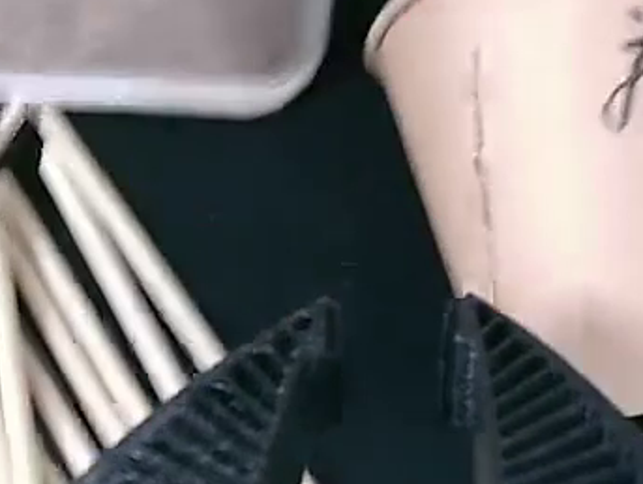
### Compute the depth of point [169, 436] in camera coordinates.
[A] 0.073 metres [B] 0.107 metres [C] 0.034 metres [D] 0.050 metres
[B]

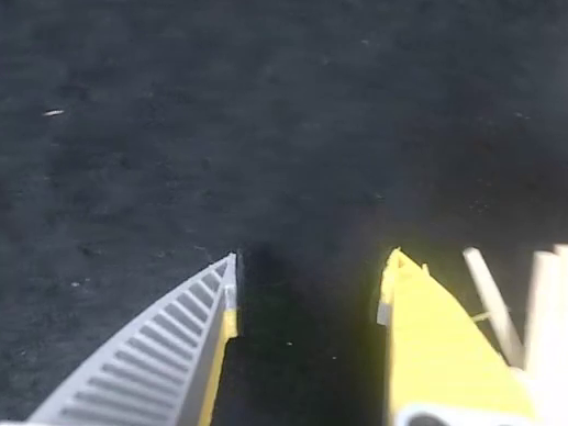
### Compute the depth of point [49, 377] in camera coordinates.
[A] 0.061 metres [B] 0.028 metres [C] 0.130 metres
[C]

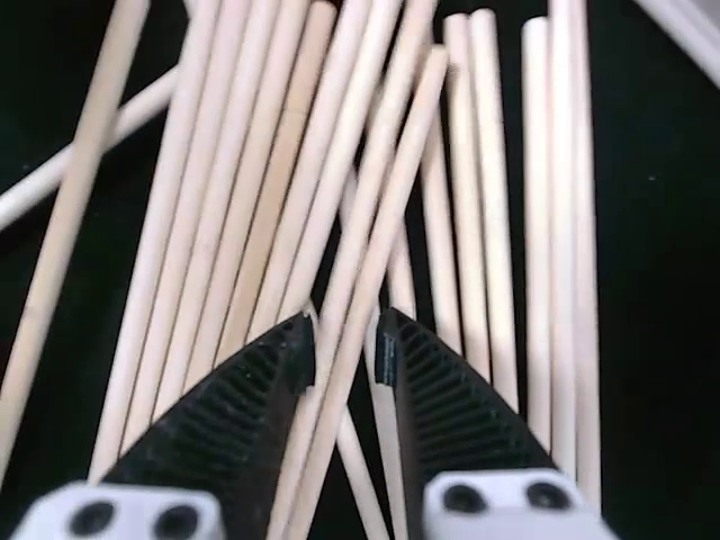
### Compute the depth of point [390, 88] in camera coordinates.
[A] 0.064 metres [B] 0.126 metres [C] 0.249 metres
[B]

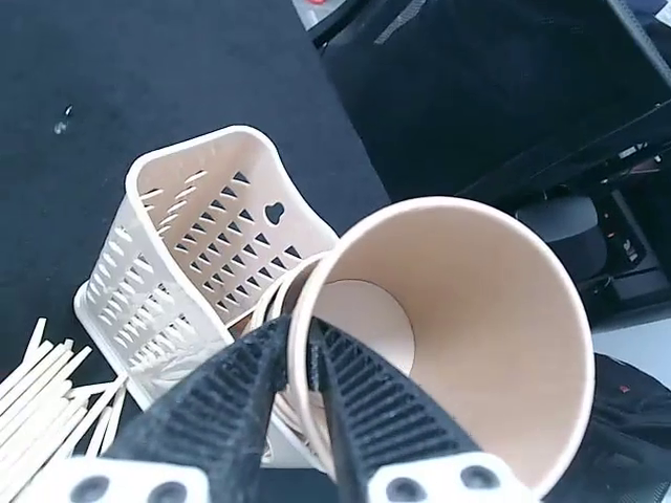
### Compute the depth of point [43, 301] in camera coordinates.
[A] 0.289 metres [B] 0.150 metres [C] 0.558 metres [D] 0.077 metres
[A]

